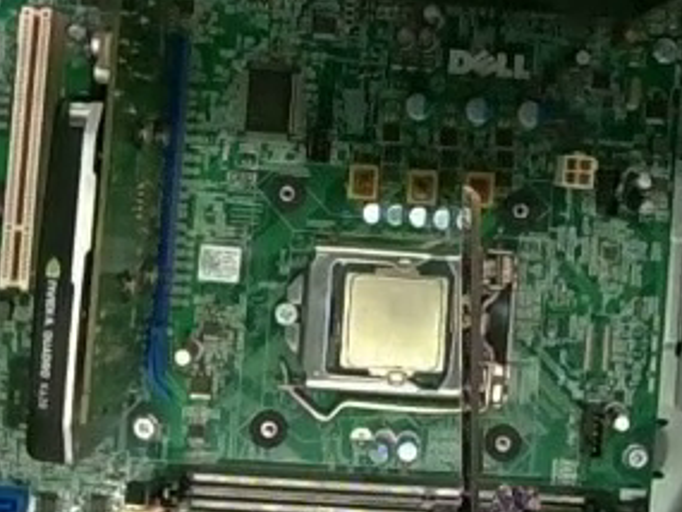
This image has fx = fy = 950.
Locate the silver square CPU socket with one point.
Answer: (386, 321)
